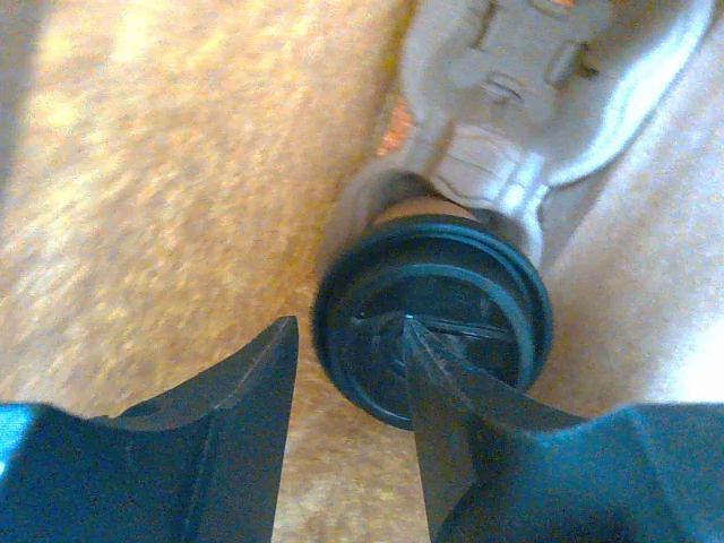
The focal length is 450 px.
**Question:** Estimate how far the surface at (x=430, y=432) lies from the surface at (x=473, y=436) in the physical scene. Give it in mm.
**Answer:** 37 mm.

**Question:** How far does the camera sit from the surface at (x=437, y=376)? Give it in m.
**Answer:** 0.095 m.

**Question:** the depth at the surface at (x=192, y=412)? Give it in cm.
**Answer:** 7.3 cm.

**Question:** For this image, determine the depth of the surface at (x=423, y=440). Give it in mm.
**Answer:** 108 mm.

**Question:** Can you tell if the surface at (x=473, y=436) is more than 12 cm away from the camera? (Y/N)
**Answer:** N.

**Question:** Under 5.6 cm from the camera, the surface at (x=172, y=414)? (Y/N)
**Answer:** N.

